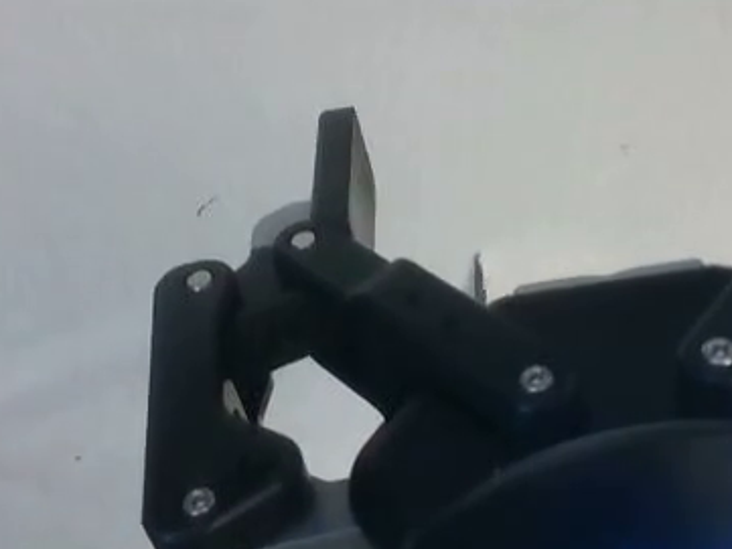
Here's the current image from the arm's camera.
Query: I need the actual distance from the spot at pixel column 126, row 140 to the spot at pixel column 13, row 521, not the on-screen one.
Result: 32.3 cm
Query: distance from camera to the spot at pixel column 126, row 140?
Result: 64.6 cm
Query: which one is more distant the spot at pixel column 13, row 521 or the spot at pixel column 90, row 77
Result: the spot at pixel column 13, row 521
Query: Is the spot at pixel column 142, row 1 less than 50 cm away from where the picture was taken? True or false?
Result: false
